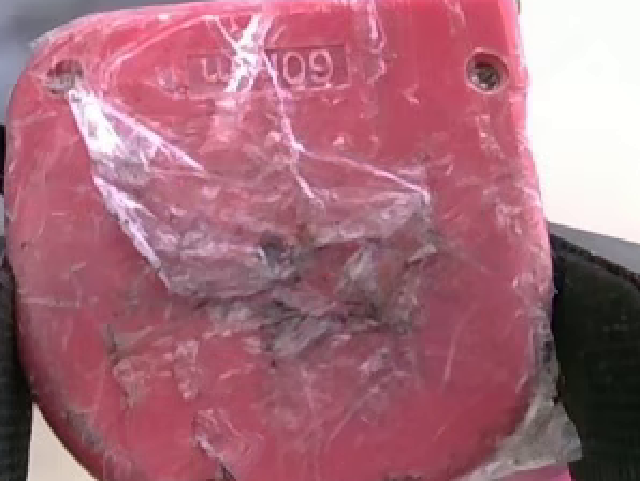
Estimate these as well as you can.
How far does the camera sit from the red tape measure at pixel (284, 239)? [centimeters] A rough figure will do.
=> 9 centimeters
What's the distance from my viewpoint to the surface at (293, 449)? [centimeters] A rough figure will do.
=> 9 centimeters
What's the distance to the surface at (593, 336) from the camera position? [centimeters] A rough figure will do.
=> 9 centimeters
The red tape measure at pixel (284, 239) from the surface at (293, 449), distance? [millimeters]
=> 21 millimeters
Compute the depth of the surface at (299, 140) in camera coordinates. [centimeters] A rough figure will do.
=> 9 centimeters
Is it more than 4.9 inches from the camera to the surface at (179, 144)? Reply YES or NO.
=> NO
